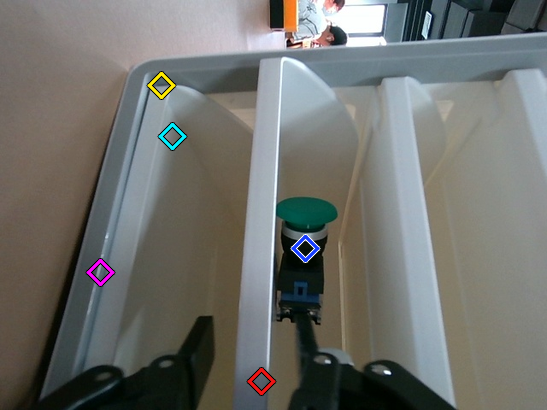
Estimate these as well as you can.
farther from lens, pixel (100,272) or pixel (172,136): pixel (172,136)
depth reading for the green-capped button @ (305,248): 8 in
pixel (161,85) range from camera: 8 in
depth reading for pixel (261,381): 4 in
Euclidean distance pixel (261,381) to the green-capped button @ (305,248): 4 in
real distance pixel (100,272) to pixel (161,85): 4 in
